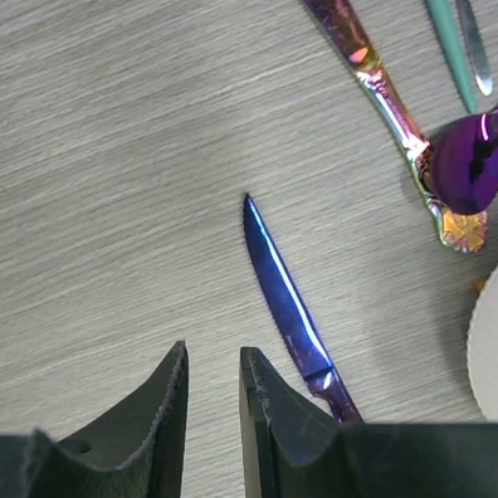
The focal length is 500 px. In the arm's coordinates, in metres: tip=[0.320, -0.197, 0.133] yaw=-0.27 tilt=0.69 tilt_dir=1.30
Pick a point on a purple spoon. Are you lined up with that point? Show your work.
Purple spoon: pixel (469, 165)
Where the gripper would land if lowered vertically: (220, 288)
Offset right in the picture ≈ 0.116 m
Offset up in the picture ≈ 0.063 m
Picture right, in the arm's axes = (cos(yaw), sin(yaw)) = (cos(-0.27), sin(-0.27)) = (0.964, -0.267)
Picture up, in the arm's axes = (-sin(yaw), cos(yaw)) = (0.267, 0.964)
Move = offset right * picture right + offset up * picture up = 0.116 * (0.964, -0.267) + 0.063 * (0.267, 0.964) = (0.129, 0.030) m
Goal = tip + move = (0.320, -0.197) + (0.129, 0.030) = (0.449, -0.167) m
Length of the move = sqrt(0.129^2 + 0.030^2) = 0.132 m
Lined up (within 0.02 m)? 0.132 >= 0.02, so no
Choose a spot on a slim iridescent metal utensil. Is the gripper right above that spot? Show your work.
Slim iridescent metal utensil: pixel (463, 234)
Where the gripper would land if lowered vertically: (220, 288)
Offset right in the picture ≈ 0.127 m
Offset up in the picture ≈ 0.030 m
Picture right, in the arm's axes = (cos(yaw), sin(yaw)) = (cos(-0.27), sin(-0.27)) = (0.964, -0.267)
Picture up, in the arm's axes = (-sin(yaw), cos(yaw)) = (0.267, 0.964)
Move = offset right * picture right + offset up * picture up = 0.127 * (0.964, -0.267) + 0.030 * (0.267, 0.964) = (0.130, -0.005) m
Goal = tip + move = (0.320, -0.197) + (0.130, -0.005) = (0.450, -0.202) m
Length of the move = sqrt(0.130^2 + (-0.005)^2) = 0.130 m
Lined up (within 0.02 m)? 0.130 >= 0.02, so no
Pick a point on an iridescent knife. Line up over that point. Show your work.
Iridescent knife: pixel (291, 313)
Where the gripper would land if lowered vertically: (220, 288)
Offset right in the picture ≈ 0.038 m
Offset up in the picture ≈ -0.013 m
Picture right, in the arm's axes = (cos(yaw), sin(yaw)) = (cos(-0.27), sin(-0.27)) = (0.964, -0.267)
Picture up, in the arm's axes = (-sin(yaw), cos(yaw)) = (0.267, 0.964)
Move = offset right * picture right + offset up * picture up = 0.038 * (0.964, -0.267) + (-0.013) * (0.267, 0.964) = (0.033, -0.023) m
Goal = tip + move = (0.320, -0.197) + (0.033, -0.023) = (0.353, -0.220) m
Length of the move = sqrt(0.033^2 + (-0.023)^2) = 0.040 m
Already lined up (within 0.02 m)? 0.040 >= 0.02, so no
